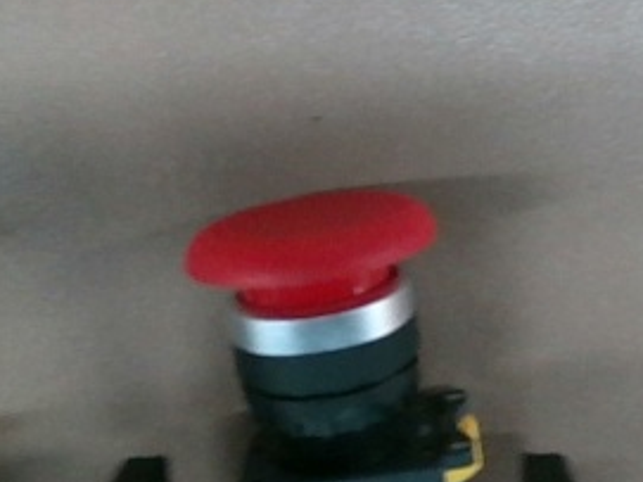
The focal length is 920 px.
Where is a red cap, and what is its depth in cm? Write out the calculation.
Position in the image: (316, 252)
Endpoints: (195, 278), (435, 231)
Size in pixels = √((435 - 195)² + (278 - 231)²) = 245 px
Real size ≈ 3.8 cm
Distance = focal length · real size / size in pixels = 920 · 3.8 / 245 = 14.3 cm
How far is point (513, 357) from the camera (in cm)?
16.3
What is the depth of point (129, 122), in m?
0.159
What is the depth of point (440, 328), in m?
0.163
